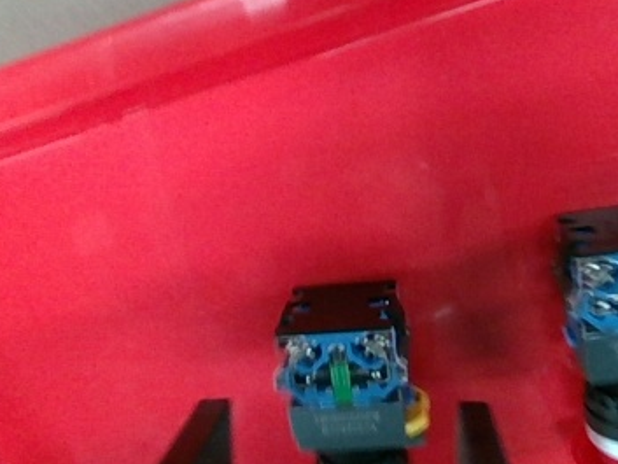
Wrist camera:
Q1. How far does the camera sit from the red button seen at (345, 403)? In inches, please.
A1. 7.2 in

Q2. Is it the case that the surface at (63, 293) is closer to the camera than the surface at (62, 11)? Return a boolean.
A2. false

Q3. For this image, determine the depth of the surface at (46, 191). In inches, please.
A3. 8.1 in

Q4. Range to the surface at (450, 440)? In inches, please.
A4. 8.8 in

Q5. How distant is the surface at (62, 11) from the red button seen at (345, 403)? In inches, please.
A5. 5.1 in

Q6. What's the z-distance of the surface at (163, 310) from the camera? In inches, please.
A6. 8.5 in

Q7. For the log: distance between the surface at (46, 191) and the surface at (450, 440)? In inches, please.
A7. 5.8 in

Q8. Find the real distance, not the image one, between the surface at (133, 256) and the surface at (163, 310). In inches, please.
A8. 0.8 in

